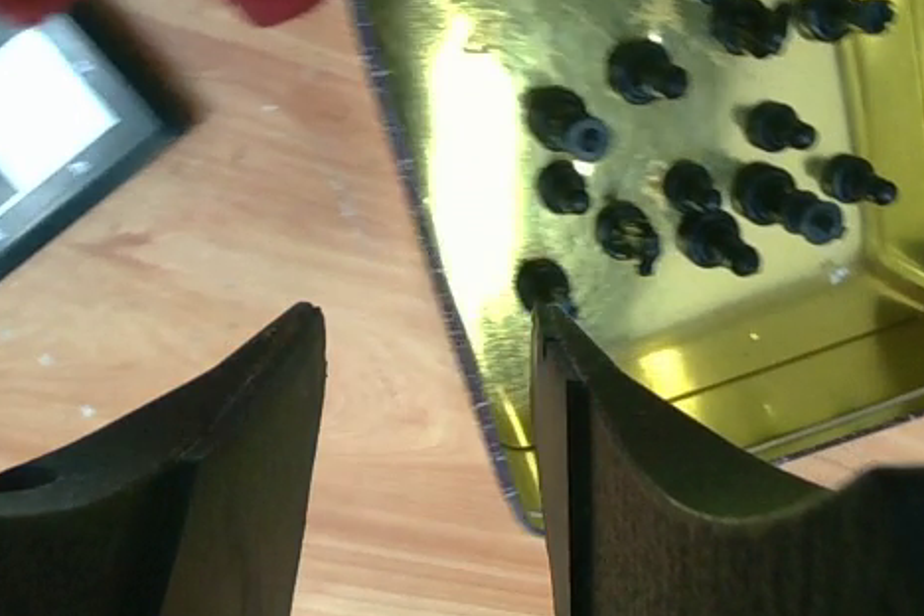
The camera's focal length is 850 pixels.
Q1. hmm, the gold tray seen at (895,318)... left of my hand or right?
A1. Right.

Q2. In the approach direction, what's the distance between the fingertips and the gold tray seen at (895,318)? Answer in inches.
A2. 3 inches.

